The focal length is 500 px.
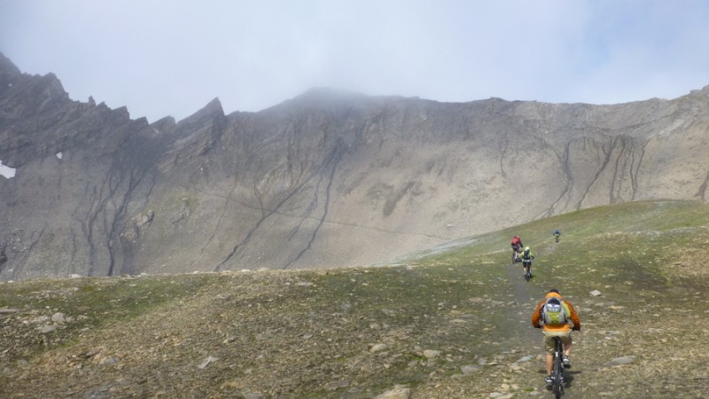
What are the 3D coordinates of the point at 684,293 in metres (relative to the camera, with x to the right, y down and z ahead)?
(14.44, 4.09, 21.94)

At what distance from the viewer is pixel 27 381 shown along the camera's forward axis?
49.5 feet

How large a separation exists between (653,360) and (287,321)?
11479mm

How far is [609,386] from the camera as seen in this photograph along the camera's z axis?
1109 cm

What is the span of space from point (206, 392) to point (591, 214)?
72897 mm

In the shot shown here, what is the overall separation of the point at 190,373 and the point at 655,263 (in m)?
25.1

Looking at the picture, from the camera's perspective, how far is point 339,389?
41.9ft

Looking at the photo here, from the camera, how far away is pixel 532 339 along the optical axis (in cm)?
1619

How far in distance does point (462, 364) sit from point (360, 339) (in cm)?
376

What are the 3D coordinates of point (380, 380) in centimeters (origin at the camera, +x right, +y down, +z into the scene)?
(68, 473, 1308)

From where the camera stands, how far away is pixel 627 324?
16.9 meters

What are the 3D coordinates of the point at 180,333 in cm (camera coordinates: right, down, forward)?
(-615, 474, 1770)

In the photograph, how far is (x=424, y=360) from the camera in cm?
1437

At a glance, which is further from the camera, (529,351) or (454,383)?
(529,351)

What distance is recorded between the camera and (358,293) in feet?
72.1

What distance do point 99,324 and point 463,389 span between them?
14426 millimetres

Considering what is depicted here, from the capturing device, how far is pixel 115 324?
19234mm

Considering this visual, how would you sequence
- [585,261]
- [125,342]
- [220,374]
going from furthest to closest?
[585,261] → [125,342] → [220,374]

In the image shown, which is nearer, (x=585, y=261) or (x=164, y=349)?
(x=164, y=349)

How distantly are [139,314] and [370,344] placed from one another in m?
10.2

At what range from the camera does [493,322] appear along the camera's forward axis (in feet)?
60.8

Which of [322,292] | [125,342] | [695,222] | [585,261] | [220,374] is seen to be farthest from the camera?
[695,222]

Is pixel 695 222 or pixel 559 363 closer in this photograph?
pixel 559 363
